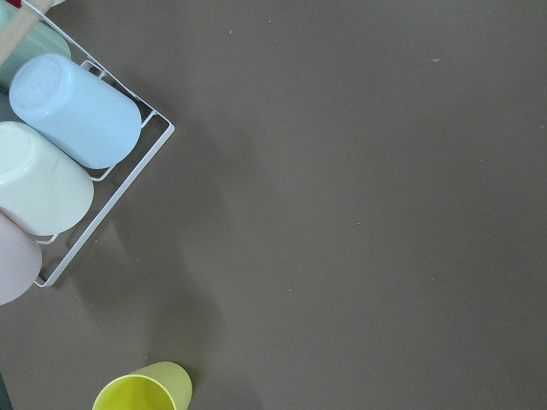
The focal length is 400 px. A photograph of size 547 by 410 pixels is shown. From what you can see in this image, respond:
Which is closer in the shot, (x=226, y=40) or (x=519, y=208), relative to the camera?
(x=519, y=208)

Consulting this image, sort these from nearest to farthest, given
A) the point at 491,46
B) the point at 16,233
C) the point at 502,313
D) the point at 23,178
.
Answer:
the point at 23,178 < the point at 16,233 < the point at 502,313 < the point at 491,46

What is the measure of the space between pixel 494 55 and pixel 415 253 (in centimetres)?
23.2

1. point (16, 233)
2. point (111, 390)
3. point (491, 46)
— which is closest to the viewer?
point (16, 233)

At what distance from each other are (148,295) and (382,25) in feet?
1.288

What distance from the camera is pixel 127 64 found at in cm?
45.9

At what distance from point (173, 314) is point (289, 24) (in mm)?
346

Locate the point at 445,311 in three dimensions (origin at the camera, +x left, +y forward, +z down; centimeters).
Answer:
(-17.4, 40.2, 10.5)

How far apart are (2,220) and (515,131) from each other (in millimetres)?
488

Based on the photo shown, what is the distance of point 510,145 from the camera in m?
0.417

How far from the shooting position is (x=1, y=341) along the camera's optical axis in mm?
432

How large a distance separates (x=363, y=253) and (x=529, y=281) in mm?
167

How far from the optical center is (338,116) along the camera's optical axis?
1.424ft

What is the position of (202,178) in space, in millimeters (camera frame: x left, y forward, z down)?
(78, 437, -31)

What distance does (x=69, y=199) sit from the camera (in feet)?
1.112

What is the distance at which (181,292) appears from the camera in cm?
42.4

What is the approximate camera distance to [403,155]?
1.391 ft

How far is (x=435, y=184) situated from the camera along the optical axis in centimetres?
41.8

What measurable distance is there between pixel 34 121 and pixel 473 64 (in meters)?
0.427

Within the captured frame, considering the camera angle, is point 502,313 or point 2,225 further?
point 502,313

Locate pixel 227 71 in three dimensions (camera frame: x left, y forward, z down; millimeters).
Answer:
(52, 450, -154)

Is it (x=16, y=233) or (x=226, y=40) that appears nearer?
(x=16, y=233)

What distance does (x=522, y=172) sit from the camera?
41.3 cm
